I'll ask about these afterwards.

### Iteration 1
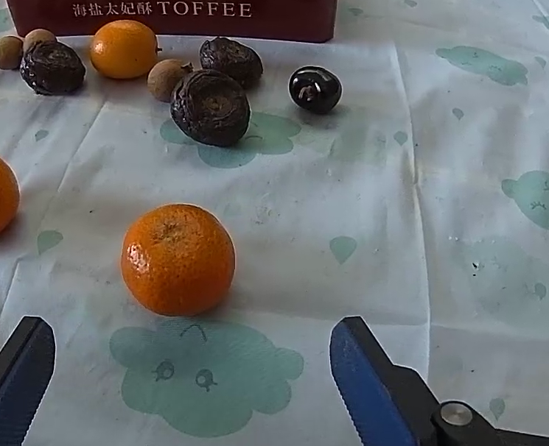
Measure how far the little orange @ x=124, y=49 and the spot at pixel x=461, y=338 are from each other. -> 22.1 centimetres
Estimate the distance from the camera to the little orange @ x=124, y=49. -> 22.9 centimetres
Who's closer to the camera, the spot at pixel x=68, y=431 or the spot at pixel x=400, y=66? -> the spot at pixel x=68, y=431

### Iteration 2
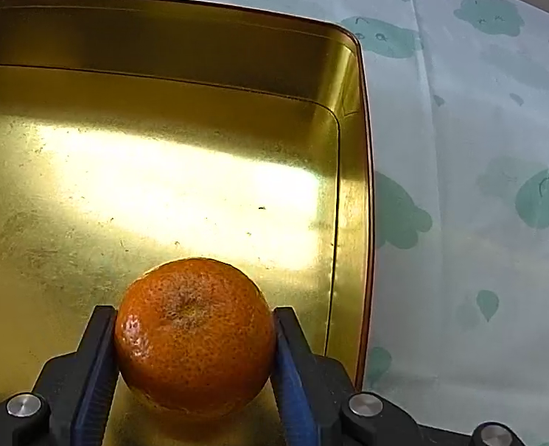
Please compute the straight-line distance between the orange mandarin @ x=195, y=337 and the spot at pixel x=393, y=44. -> 23.8 centimetres
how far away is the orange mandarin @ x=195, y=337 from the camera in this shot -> 9.7 centimetres
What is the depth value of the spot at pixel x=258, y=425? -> 14.0 centimetres

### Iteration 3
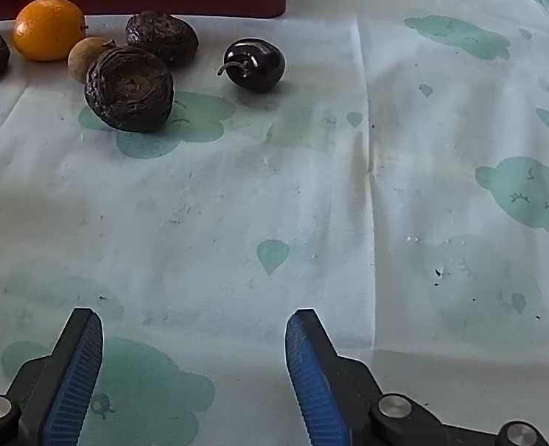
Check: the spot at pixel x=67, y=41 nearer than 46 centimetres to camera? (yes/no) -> yes
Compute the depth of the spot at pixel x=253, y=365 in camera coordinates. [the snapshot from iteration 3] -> 13.9 centimetres
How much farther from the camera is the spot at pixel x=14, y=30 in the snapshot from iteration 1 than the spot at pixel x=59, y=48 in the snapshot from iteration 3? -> 8.6 centimetres

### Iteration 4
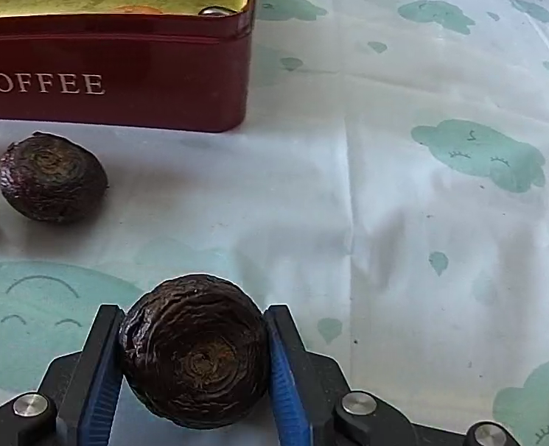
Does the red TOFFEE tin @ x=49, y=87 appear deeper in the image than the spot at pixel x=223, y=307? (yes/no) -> yes
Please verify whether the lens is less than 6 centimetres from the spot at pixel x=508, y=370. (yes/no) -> no

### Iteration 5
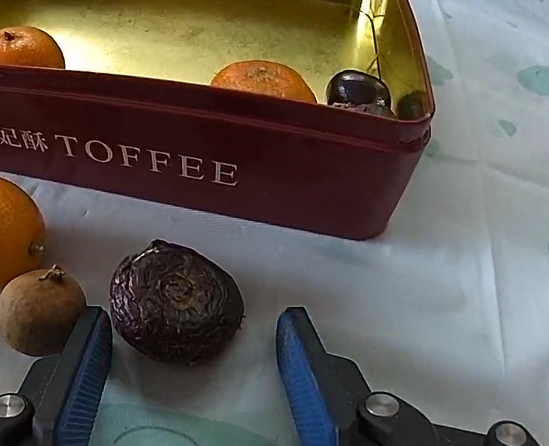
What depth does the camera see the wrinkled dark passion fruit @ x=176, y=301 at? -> 11.1 centimetres

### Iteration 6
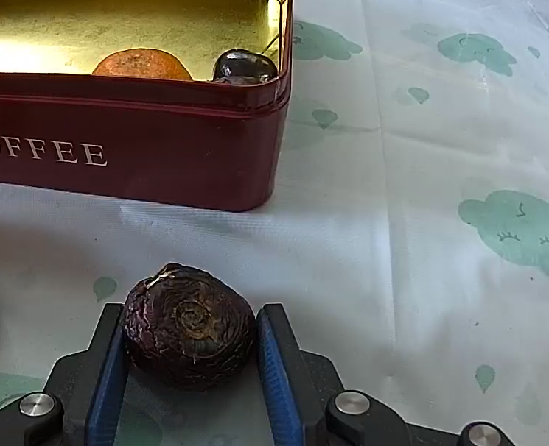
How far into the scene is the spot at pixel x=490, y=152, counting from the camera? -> 19.7 centimetres
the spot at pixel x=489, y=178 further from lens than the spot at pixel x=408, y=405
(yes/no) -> yes
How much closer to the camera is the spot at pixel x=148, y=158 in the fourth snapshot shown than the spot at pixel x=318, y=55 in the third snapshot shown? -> 6.1 centimetres
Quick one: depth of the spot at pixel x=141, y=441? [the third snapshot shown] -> 12.2 centimetres
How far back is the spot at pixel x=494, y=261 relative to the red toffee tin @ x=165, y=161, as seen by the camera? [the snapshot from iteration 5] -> 2.1 centimetres
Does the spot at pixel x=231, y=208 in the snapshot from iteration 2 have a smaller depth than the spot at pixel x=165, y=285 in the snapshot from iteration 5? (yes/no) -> no
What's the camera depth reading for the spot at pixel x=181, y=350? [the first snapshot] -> 16.1 centimetres
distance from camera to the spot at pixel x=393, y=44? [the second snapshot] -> 26.6 centimetres
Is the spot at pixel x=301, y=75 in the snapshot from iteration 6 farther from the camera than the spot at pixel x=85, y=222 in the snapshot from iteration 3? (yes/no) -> yes
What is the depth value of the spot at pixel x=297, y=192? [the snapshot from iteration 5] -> 14.1 centimetres
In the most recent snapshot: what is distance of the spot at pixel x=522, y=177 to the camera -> 19.0 centimetres
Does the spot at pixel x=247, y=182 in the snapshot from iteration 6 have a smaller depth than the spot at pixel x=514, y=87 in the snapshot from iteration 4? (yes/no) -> yes
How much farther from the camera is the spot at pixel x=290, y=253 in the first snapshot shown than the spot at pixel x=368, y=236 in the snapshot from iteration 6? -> 3.1 centimetres
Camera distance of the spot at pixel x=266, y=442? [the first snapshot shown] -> 14.4 centimetres
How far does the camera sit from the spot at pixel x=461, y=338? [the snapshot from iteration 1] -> 17.1 centimetres
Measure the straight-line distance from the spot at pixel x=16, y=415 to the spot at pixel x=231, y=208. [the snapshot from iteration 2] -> 12.9 centimetres
